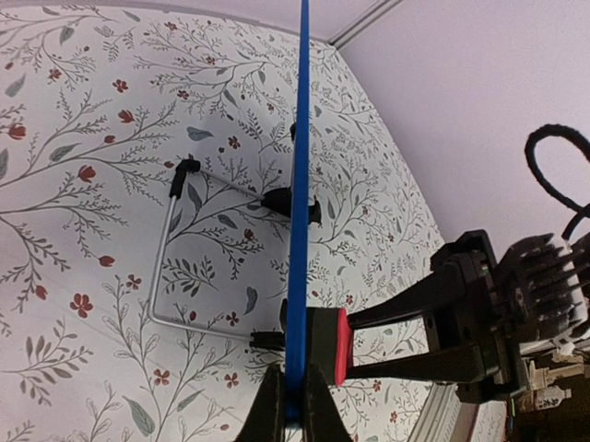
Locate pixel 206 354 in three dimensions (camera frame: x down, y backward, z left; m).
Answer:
(0.112, -0.234, 0.070)

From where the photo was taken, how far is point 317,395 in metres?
0.072

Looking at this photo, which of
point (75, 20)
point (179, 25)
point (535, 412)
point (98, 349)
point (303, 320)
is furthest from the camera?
point (535, 412)

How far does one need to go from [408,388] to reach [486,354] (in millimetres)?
338

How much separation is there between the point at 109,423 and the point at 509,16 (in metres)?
0.925

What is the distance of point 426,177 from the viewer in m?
0.744

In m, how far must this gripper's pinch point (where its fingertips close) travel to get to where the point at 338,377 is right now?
0.047

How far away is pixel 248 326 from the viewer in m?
0.271

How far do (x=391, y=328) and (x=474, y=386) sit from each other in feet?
0.950

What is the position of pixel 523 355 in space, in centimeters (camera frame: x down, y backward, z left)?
(9.0, -15.2, -15.0)

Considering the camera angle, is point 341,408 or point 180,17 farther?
point 180,17

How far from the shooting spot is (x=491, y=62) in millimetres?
560

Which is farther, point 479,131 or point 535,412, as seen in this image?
point 535,412

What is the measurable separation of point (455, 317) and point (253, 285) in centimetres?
18.9

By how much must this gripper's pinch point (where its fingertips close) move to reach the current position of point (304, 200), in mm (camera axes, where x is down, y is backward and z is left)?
(-58, -18, -4)

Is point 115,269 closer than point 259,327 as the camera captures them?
Yes

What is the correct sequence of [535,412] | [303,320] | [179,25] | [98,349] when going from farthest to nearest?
[535,412], [179,25], [98,349], [303,320]

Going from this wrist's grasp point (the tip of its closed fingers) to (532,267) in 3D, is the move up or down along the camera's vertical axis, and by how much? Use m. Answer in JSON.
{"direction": "up", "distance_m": 0.035}

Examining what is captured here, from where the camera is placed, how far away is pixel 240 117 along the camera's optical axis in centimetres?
37.0

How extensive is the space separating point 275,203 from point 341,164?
18.9 cm

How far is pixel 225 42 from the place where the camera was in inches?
16.15

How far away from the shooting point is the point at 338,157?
1.630 ft

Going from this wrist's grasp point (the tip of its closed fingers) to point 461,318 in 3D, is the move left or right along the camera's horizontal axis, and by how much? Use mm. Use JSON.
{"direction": "right", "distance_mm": 94}

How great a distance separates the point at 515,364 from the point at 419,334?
381mm

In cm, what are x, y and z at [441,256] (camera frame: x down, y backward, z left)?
(2.5, -18.5, -9.5)

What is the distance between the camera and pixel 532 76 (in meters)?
0.512

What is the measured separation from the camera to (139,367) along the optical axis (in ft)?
0.633
